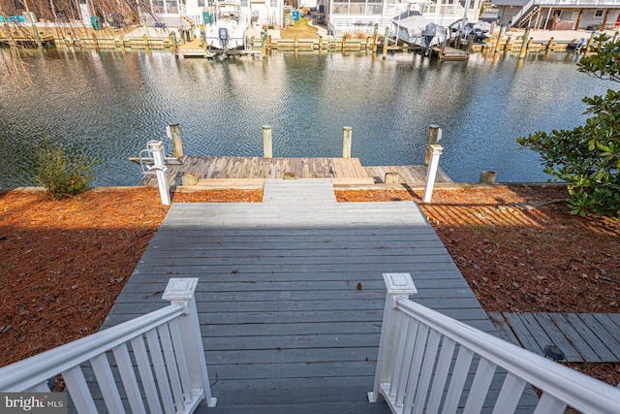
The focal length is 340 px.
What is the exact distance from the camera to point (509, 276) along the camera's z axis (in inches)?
171

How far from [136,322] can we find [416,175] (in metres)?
8.18

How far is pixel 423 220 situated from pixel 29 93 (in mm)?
19752

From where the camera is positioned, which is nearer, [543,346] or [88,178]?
[543,346]

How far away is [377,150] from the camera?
12.2 metres

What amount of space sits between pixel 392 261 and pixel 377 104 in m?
13.8

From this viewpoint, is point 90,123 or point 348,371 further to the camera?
point 90,123

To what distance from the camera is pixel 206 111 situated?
15617 mm

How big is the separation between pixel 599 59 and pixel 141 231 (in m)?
7.76

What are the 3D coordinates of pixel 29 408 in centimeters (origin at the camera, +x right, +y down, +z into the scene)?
(-91, 65, 111)

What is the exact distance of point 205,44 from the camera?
26.9 meters

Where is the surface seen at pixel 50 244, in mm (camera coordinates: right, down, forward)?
(-3670, 535, 4875)

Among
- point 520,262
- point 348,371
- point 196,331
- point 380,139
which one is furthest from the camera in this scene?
point 380,139

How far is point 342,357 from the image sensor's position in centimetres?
313

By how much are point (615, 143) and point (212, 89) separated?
58.9 feet

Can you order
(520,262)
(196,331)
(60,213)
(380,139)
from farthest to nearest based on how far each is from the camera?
(380,139), (60,213), (520,262), (196,331)

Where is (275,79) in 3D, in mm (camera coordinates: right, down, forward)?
(-2129, -7918, 21312)

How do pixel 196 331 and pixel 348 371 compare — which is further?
pixel 348 371

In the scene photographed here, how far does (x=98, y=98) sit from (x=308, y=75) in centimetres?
1200

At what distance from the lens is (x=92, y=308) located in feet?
12.4

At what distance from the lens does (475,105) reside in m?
16.8

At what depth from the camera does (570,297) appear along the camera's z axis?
13.3 ft

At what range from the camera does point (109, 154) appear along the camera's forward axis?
11.8m
